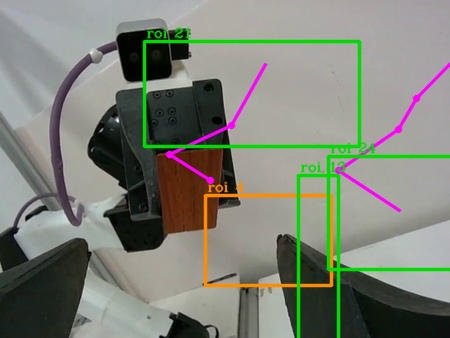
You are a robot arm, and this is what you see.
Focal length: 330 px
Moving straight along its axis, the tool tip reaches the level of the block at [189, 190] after 1.2 inches.
